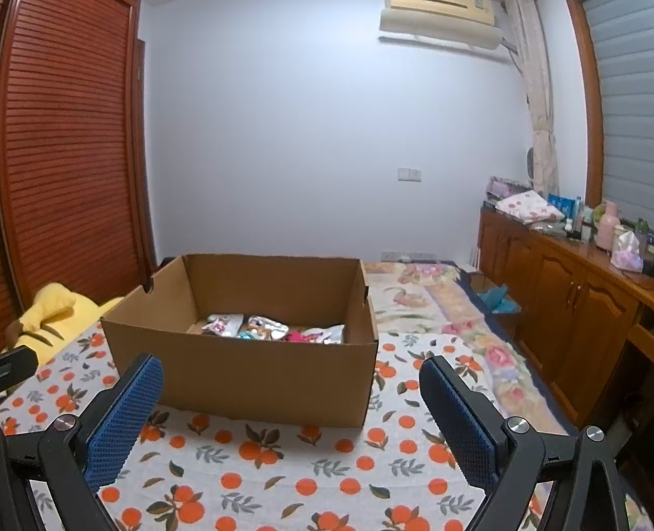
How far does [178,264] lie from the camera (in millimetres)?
479

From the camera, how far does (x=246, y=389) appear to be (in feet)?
0.997

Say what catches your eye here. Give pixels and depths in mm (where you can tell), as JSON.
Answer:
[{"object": "open cardboard box", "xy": [242, 372], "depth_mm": 294}, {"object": "wooden cabinet", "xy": [577, 316]}]

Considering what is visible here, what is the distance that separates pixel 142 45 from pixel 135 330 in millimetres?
2530

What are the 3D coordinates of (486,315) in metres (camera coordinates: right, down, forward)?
(0.629, 0.191, 1.115)

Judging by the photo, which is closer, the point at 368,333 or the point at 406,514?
the point at 406,514

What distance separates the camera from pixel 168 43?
5.706 ft

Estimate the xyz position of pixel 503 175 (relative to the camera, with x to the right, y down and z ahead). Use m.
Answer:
(1.344, -0.662, 2.044)

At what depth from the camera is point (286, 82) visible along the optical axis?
1.878m

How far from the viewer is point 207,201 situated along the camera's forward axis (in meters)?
2.171

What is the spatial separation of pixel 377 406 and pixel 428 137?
6.720 feet

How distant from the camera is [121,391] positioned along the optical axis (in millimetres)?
75

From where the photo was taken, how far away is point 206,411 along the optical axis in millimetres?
324

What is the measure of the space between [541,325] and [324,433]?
1.561 meters

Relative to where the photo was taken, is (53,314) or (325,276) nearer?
(325,276)

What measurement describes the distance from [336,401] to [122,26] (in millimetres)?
1557

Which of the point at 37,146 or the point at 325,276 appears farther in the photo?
the point at 37,146

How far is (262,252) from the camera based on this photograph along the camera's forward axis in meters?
2.299
